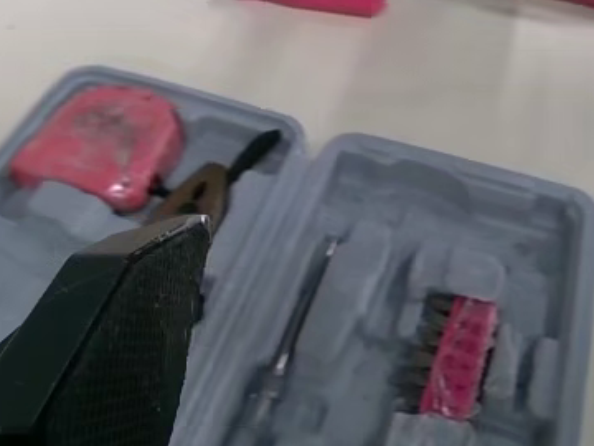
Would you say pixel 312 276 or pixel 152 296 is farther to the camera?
pixel 312 276

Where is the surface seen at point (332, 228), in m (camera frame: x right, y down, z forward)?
(0.015, 0.002, 0.263)

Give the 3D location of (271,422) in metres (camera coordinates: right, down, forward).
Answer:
(-0.008, 0.066, 0.223)

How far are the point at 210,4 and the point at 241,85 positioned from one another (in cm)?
7.0

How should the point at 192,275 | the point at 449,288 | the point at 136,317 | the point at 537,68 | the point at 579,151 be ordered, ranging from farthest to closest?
the point at 537,68 → the point at 579,151 → the point at 449,288 → the point at 192,275 → the point at 136,317

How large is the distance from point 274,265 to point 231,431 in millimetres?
62

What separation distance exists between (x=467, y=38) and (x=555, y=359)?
195 millimetres

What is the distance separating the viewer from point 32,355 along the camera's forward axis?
0.064 meters

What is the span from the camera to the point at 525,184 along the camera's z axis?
266mm

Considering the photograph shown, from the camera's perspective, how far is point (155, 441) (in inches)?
3.23

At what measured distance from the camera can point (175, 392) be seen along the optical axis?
0.295 feet

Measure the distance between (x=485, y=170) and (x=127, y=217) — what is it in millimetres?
149

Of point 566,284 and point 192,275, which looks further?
point 566,284

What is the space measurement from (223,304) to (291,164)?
69 millimetres

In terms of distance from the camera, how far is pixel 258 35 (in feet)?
1.161

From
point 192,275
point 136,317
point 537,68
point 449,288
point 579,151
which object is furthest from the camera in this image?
point 537,68

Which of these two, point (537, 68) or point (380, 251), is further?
point (537, 68)

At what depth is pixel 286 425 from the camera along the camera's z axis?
0.223m

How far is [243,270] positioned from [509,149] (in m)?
0.142

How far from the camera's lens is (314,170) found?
274 mm

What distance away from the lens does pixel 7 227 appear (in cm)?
27.3

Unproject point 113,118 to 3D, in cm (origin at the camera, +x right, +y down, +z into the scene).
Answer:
(-7.9, -4.6, 29.0)

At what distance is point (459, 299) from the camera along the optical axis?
0.783 feet
